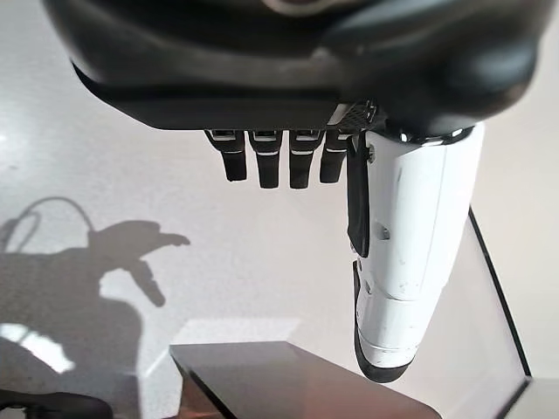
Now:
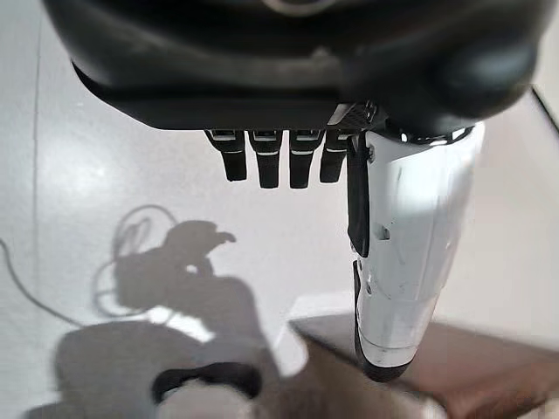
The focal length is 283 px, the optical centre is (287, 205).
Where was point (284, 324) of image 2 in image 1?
[166, 349]
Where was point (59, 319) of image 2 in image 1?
out of view
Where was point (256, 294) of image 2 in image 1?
[138, 310]
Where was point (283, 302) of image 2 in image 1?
[169, 323]
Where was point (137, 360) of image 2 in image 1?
out of view
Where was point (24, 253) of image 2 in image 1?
out of view
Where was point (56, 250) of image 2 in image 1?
out of view
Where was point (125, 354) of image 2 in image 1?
out of view
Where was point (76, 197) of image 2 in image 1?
out of view
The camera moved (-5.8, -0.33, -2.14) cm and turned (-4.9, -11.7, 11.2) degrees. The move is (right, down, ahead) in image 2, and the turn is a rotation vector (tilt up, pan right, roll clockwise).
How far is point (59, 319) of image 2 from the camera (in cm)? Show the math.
In image 1: out of view, so can't triangulate
Depth ≈ 50.7 cm
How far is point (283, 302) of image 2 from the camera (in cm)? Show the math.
In image 1: (169, 323)
Lens distortion: small
Corrected for the turn = (169, 323) rotated by (4.9, 11.7, -11.2) degrees = (255, 304)
Disparity in x = 255 - 283 = -28 px
Pixels from centre = 255 - 287 = -32 px
Depth = (focal length · move right - pixels from centre · move ahead) / disparity = (283 · (-5.8) - (-32) · (-2.14)) / (-28) = (-1641.4 - 68.48) / (-28) = -1709.88 / (-28) = 61.1 cm
